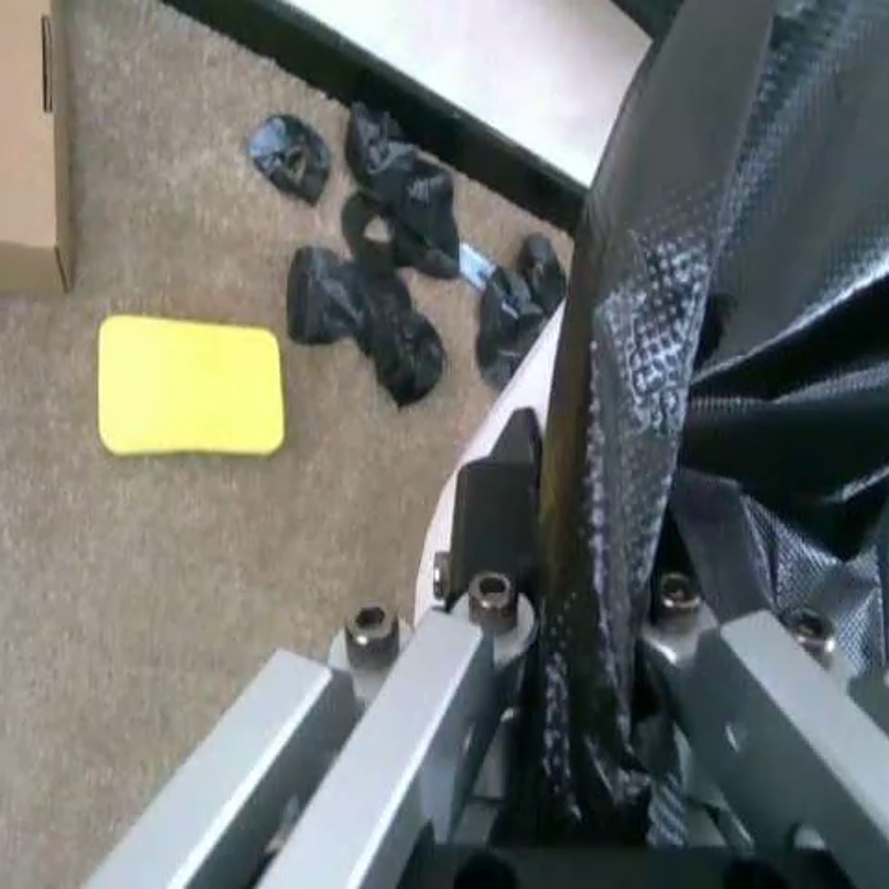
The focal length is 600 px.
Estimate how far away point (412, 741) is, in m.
0.069
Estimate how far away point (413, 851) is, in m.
0.067
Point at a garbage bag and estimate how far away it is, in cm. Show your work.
Location: (289, 152)
Edges: (270, 181), (318, 134)
Size in pixels = √((318 - 270)² + (181 - 134)²) = 67 px
True size ≈ 5.3 cm
Distance = focal length · true size / size in pixels = 600 · 5.3 / 67 = 47.5 cm
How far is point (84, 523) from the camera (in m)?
0.381
